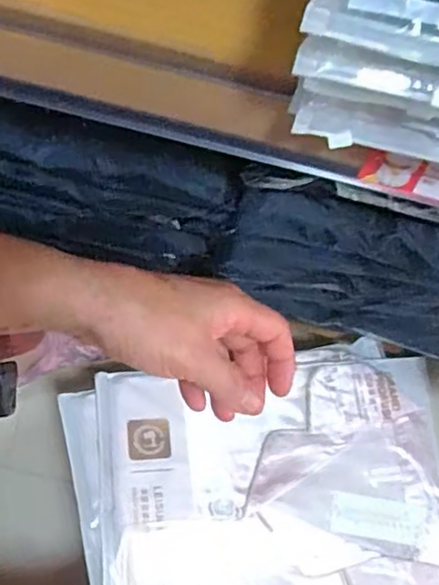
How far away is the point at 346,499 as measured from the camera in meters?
0.631

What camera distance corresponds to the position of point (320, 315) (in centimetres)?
64.8

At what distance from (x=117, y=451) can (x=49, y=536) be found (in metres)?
0.235

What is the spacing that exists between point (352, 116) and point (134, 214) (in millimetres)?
244

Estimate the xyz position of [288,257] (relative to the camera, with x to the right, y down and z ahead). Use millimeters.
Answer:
(56, -28, 533)

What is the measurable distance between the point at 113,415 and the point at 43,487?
22.1cm

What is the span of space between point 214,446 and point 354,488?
0.484ft

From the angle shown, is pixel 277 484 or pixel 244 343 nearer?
pixel 244 343

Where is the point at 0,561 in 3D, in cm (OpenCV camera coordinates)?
(-26.8, 33.0, 75.0)

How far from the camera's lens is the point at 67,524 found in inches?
30.12

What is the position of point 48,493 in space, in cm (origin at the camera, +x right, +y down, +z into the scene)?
(-21.2, 25.0, 77.2)

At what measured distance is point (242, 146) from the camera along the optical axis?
0.386 m

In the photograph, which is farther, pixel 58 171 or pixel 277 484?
pixel 277 484

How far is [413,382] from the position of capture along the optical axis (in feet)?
2.294

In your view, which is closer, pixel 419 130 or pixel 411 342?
pixel 419 130

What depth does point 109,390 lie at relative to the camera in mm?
636

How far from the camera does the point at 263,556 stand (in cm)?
59.1

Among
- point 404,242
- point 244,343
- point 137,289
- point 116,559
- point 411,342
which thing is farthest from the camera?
point 411,342

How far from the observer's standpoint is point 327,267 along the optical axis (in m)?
0.540

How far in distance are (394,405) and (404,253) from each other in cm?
24.1

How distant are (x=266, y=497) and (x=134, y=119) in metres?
0.389

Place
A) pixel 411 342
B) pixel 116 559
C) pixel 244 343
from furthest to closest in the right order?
1. pixel 411 342
2. pixel 116 559
3. pixel 244 343

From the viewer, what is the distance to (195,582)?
576mm
